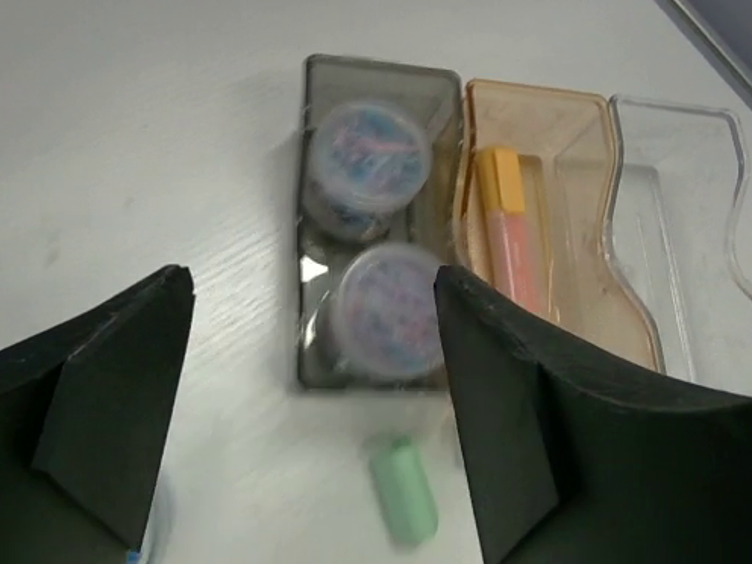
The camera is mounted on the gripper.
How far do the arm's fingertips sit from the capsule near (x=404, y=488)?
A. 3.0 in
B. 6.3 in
B
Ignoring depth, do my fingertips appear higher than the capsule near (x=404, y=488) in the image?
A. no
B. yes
B
